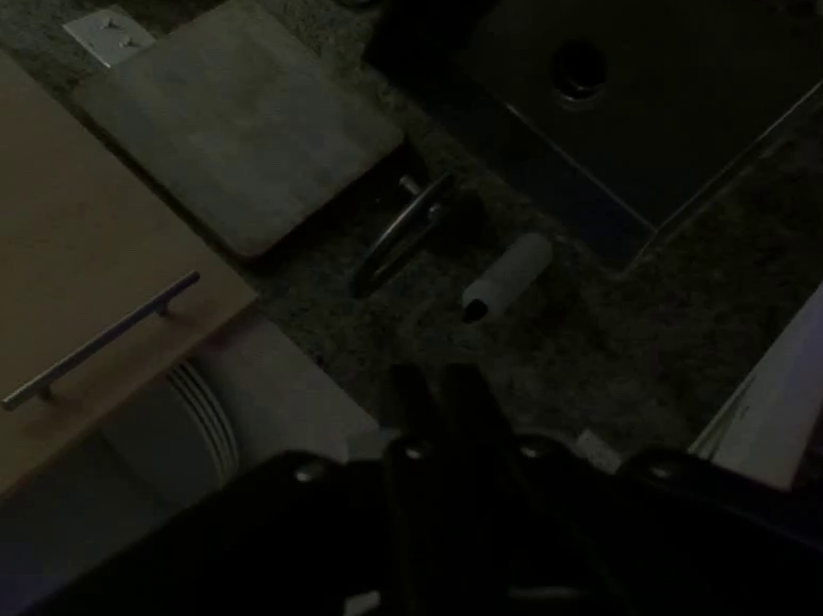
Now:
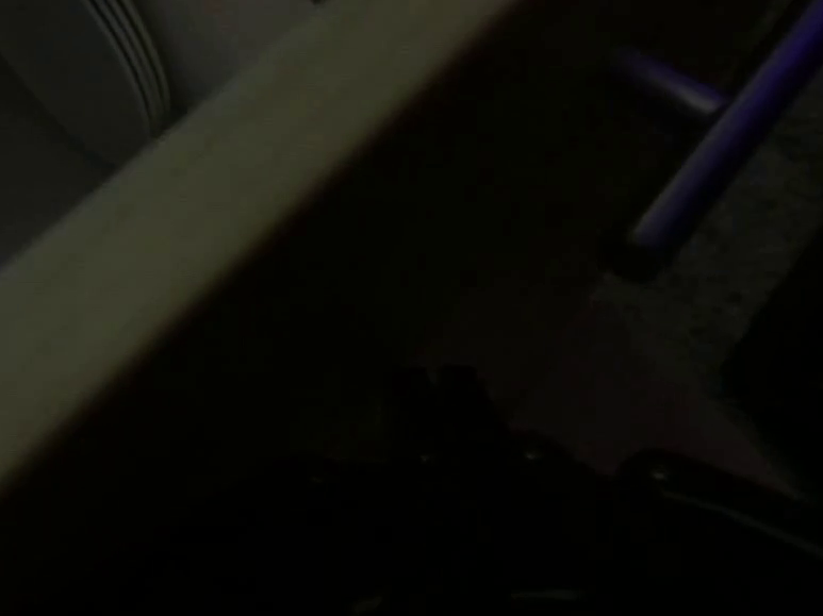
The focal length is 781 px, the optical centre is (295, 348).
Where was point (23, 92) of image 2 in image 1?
[120, 459]
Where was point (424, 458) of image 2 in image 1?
on the gripper
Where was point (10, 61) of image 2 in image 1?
[114, 439]
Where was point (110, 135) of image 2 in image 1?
[193, 496]
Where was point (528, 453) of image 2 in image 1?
on the gripper
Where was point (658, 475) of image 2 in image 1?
on the gripper
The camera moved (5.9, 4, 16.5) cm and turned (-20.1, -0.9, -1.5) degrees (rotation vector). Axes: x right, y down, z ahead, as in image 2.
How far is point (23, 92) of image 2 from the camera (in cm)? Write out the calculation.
Same point in image 1: (120, 459)
Lens distortion: small
Corrected for the turn = (120, 459) rotated by (20.1, 0.9, 1.5) degrees = (132, 177)
Parallax in x = 132 - 23 = 109 px
Pixels from centre = 132 - 295 = -163 px
Depth = (focal length * move right - pixels from centre * move ahead) / parallax = (781 * 5.9 - (-163) * 16.5) / 109 = (4607.9 - (-2689.5)) / 109 = 7297.4 / 109 = 66.9 cm
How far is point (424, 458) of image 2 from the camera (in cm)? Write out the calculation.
Same point in image 1: it moves with the camera, so can't triangulate
Estimated depth: about 12.5 cm
